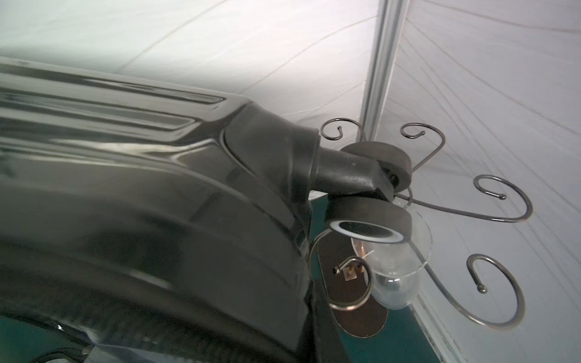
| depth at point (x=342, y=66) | 14.5 in |
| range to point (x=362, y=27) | 13.1 in |
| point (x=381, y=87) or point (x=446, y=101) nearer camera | point (x=446, y=101) |
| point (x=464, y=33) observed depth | 10.2 in |
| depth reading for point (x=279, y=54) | 12.7 in |
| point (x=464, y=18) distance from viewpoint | 10.0 in |
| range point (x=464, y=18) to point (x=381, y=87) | 6.0 in |
